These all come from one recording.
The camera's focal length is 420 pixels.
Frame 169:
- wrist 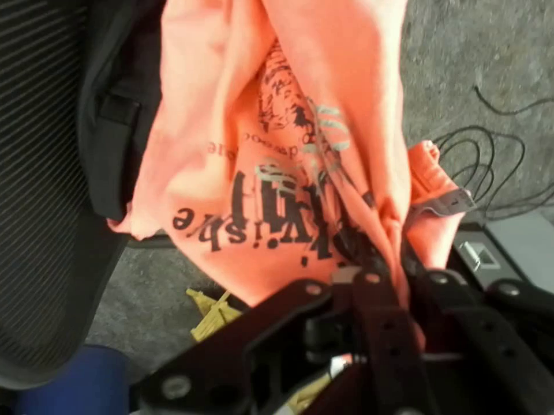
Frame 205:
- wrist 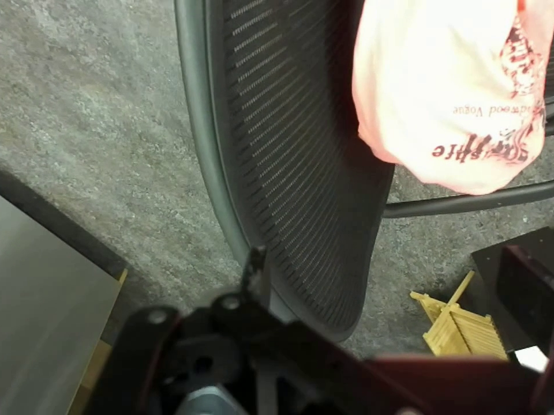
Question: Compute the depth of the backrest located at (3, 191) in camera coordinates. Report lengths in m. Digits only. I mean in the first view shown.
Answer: 0.42

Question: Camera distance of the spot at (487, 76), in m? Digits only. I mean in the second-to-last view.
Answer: 1.56

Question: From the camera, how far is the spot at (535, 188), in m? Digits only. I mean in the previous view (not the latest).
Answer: 2.04

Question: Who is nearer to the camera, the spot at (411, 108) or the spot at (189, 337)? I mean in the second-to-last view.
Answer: spot at (411, 108)

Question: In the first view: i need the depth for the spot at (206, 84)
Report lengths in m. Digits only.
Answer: 0.18

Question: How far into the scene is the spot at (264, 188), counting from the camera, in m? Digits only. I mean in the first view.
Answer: 0.17

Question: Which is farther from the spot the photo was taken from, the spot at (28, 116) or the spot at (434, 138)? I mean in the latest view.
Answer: spot at (28, 116)

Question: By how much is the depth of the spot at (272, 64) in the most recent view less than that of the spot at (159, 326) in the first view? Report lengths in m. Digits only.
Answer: 1.98

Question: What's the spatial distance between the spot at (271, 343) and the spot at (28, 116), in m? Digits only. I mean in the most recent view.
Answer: 1.58

